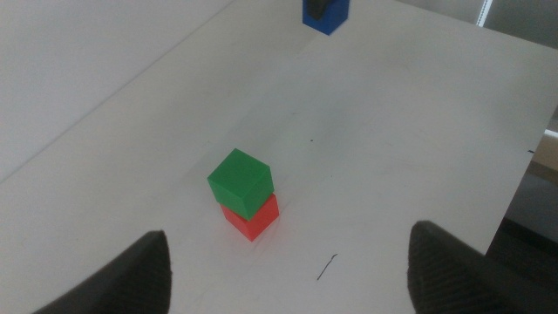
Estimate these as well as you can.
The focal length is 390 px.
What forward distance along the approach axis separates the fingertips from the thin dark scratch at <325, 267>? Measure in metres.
Approximately 0.291 metres.
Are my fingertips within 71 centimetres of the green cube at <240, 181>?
yep
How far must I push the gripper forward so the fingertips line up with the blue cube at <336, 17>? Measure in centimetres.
41.1 centimetres.
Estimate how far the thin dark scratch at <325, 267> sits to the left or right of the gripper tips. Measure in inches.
About 2.0 inches to the right, I think.
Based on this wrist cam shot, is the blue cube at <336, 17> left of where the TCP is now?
nope
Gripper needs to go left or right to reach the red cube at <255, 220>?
Confirmed: left.
